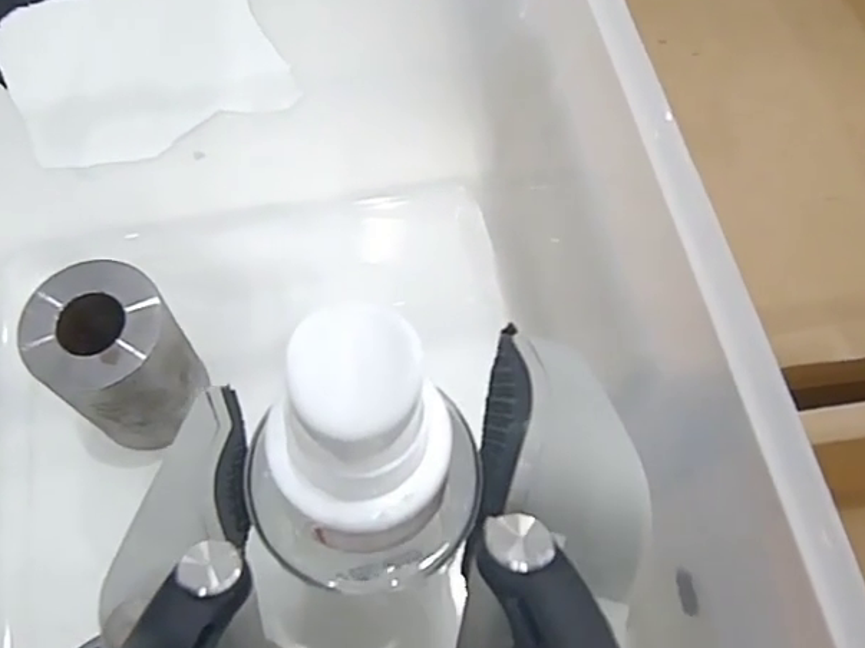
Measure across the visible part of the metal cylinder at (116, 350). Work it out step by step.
Actual size ≈ 3.5 cm
Edge pixels: (70, 406), (161, 296)
Apparent size = sqrt((161 - 70)^2 + (406 - 296)^2) = 143 px
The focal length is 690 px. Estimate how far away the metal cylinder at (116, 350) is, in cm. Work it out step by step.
Depth = focal length * actual size / apparent size = 690 * 3.5 / 143 = 16.9 cm
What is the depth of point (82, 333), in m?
0.180
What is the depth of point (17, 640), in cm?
19.3
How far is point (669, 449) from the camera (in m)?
0.141
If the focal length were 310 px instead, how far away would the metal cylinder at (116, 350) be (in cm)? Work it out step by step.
Depth = focal length * actual size / apparent size = 310 * 3.5 / 143 = 7.6 cm
